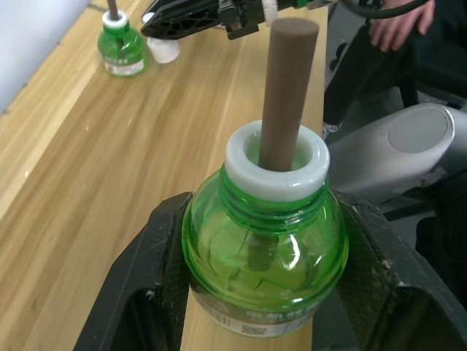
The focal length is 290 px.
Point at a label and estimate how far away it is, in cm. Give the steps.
Position in the image: (119, 69)
Edges: (106, 68), (143, 67)
Span in the image = √((143 - 106)² + (68 - 67)²) = 37 px
Physical span ≈ 3.5 cm
Distance = focal length · physical span / span in the image = 290 · 3.5 / 37 = 27.4 cm
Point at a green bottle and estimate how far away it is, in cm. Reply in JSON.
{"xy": [265, 241], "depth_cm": 6.6}
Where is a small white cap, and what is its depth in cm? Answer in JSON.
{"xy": [265, 184], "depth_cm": 5.8}
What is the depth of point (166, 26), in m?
0.257
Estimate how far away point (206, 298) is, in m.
0.072
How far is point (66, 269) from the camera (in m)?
0.199
